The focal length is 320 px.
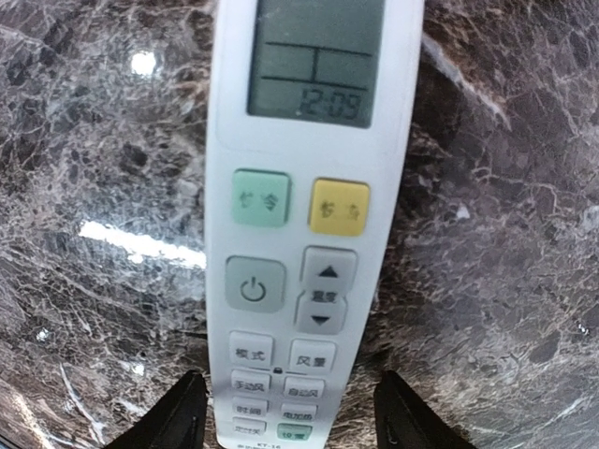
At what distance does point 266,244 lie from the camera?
5.9 centimetres

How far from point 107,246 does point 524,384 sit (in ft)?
0.552

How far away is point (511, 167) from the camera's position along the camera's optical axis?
0.070m

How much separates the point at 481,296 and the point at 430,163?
0.152 feet

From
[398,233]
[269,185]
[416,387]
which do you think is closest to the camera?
[269,185]

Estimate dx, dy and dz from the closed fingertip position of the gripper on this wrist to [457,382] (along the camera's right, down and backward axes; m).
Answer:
(0.062, 0.007, -0.005)

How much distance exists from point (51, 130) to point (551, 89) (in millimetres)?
140

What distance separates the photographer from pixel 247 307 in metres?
0.064

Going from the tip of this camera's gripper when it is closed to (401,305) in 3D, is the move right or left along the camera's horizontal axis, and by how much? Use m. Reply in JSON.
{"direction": "right", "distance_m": 0.032}

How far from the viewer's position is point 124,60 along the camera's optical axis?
0.215ft

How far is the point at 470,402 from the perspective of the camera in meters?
0.104

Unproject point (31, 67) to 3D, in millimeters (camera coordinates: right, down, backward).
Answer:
(-77, -47, -65)

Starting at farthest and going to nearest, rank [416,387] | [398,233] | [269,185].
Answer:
1. [416,387]
2. [398,233]
3. [269,185]

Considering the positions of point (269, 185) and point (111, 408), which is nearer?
point (269, 185)

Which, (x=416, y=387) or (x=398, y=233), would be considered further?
(x=416, y=387)

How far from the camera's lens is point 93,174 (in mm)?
77

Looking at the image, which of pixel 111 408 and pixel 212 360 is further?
pixel 111 408

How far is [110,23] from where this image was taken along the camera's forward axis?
62mm

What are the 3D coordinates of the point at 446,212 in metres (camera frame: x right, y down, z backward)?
(0.040, -0.003, -0.076)

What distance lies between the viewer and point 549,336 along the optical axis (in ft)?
0.297

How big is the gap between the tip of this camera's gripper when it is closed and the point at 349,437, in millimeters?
48

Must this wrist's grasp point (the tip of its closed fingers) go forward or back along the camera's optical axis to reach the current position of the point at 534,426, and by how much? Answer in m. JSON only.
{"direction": "forward", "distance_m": 0.021}

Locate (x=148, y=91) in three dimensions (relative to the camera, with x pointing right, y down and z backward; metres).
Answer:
(-0.035, -0.033, -0.068)

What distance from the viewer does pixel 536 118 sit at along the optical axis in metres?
0.065

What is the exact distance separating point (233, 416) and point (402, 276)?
62 millimetres

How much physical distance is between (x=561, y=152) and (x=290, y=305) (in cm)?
8.5
